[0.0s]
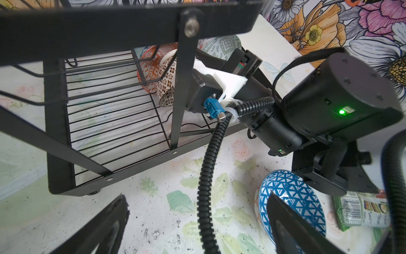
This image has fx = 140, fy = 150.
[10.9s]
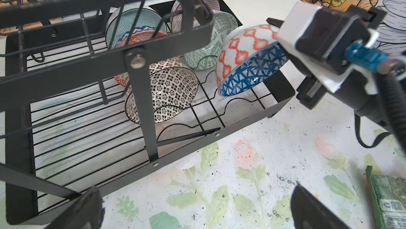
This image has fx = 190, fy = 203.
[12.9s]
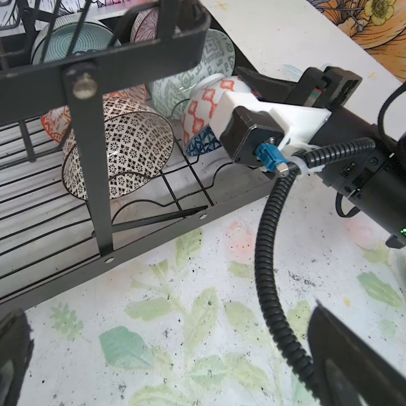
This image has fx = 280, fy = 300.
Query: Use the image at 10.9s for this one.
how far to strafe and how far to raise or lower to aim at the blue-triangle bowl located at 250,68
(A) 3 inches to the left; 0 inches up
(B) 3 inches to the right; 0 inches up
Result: B
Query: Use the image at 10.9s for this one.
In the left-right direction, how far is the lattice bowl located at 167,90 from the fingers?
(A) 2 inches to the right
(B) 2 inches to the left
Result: B
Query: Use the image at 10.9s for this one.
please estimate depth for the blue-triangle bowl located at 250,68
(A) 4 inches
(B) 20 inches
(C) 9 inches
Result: C
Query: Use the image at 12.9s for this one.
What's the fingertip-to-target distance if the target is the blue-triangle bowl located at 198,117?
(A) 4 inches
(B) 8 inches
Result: B
